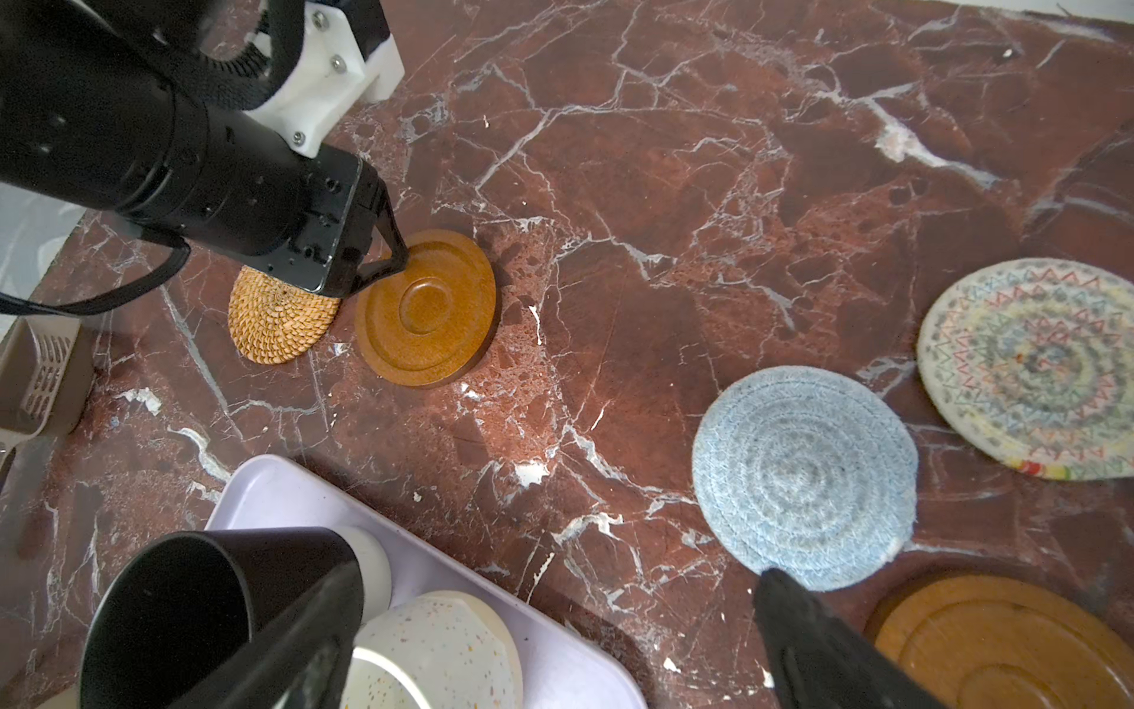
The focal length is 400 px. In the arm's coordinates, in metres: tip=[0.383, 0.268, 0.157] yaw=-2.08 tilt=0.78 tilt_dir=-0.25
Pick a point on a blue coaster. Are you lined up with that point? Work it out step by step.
Blue coaster: pixel (804, 473)
Where the gripper would land if lowered straight down: (610, 523)
Offset right in the image: about 0.104 m
Offset up in the image: about 0.025 m
Image right, in the arm's axes = (cos(yaw), sin(yaw)) = (cos(-2.08), sin(-2.08)) = (-0.487, -0.873)
Image up, in the arm's axes = (-sin(yaw), cos(yaw)) = (0.873, -0.487)
Move = offset right * image right + offset up * image up = 0.104 * (-0.487, -0.873) + 0.025 * (0.873, -0.487) = (-0.029, -0.103) m
New position = tip + move = (0.383, 0.268) + (-0.029, -0.103) = (0.354, 0.165) m
Distance to move = sqrt((-0.029)^2 + (-0.103)^2) = 0.107 m
Lined up (within 0.02 m)? 0.107 >= 0.02, so no
